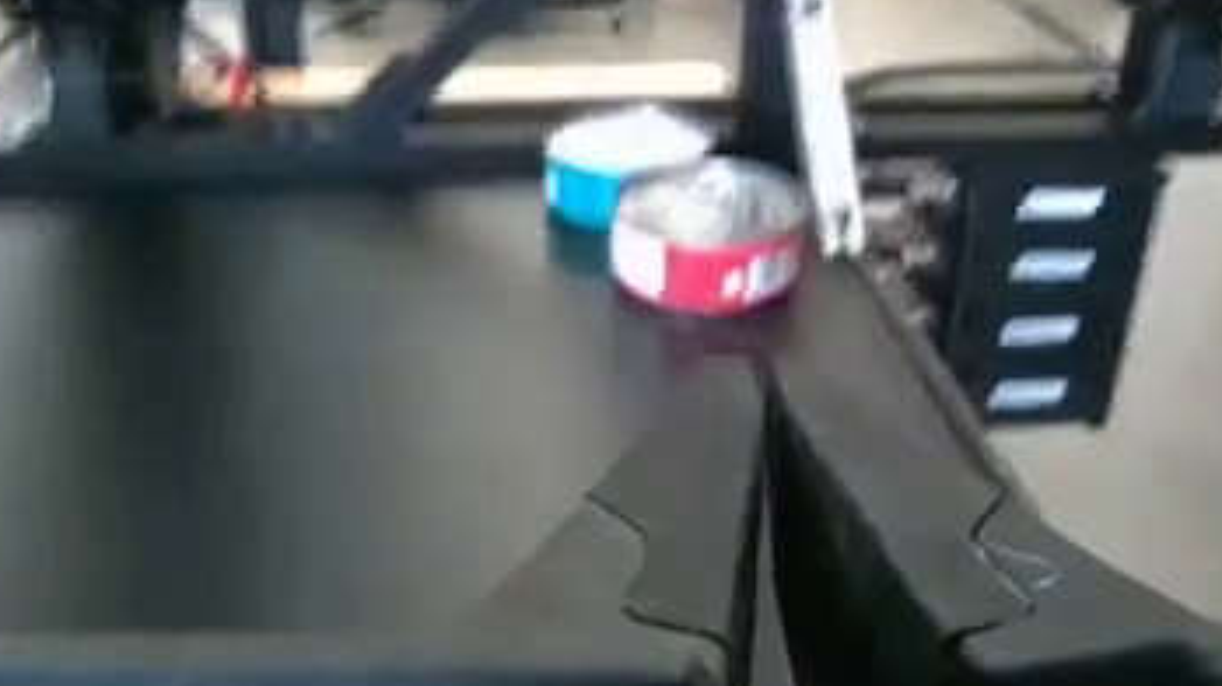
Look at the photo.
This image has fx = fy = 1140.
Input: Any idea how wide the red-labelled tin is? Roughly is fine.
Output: 0.08 m
